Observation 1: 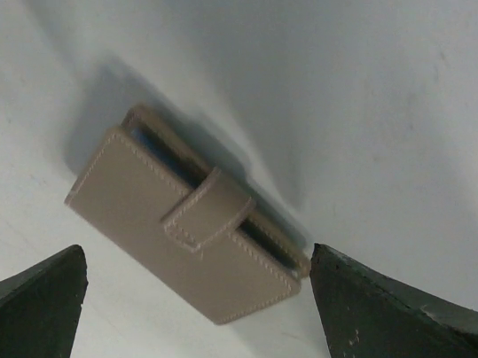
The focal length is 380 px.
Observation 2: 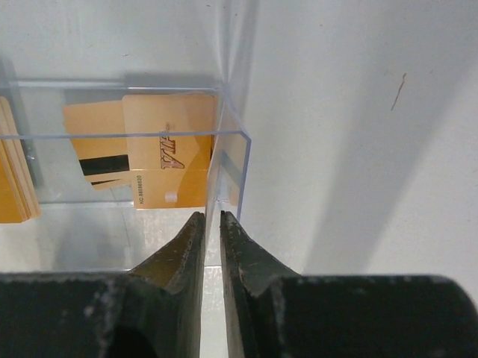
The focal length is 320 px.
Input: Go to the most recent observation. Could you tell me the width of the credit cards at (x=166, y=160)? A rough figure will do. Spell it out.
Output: nine centimetres
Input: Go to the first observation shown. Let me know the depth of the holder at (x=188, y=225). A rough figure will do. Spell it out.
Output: sixteen centimetres
